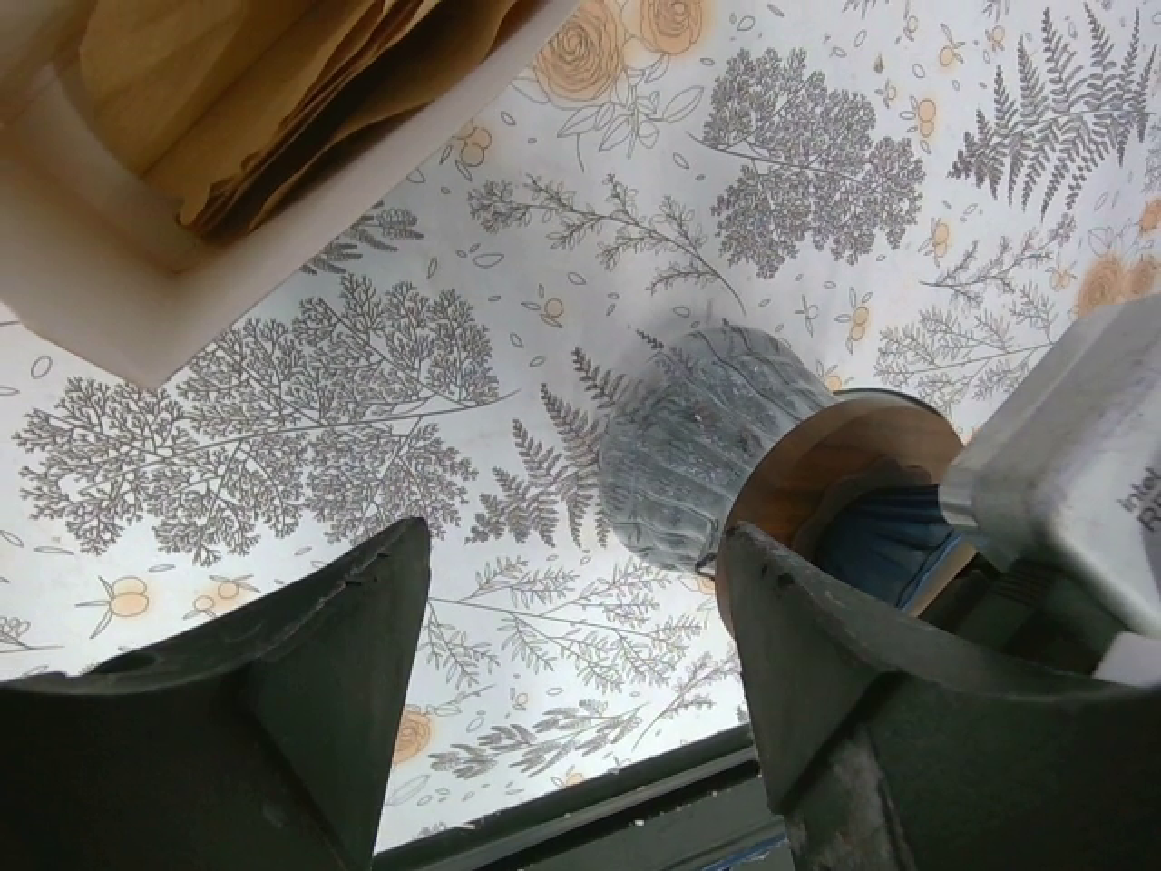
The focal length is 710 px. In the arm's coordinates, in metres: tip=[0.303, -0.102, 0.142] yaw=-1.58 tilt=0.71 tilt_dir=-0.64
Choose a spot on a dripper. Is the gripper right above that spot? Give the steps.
Dripper: pixel (887, 534)
Where the gripper would land: (418, 395)
Error right in the image ≈ 0.099 m
Error up in the image ≈ -0.020 m
Image right, in the arm's axes = (cos(yaw), sin(yaw)) = (cos(-1.58), sin(-1.58)) = (-0.009, -1.000)
Image up, in the arm's axes = (-sin(yaw), cos(yaw)) = (1.000, -0.009)
Move = error right · image right + error up · image up = 0.099 · (-0.009, -1.000) + (-0.020) · (1.000, -0.009) = (-0.021, -0.099) m
Target = tip + move = (0.303, -0.102) + (-0.021, -0.099) = (0.282, -0.201) m
Length of the move = √((-0.021)² + (-0.099)²) = 0.101 m
Lined up (within 0.02 m)? 0.101 ≥ 0.02, so no
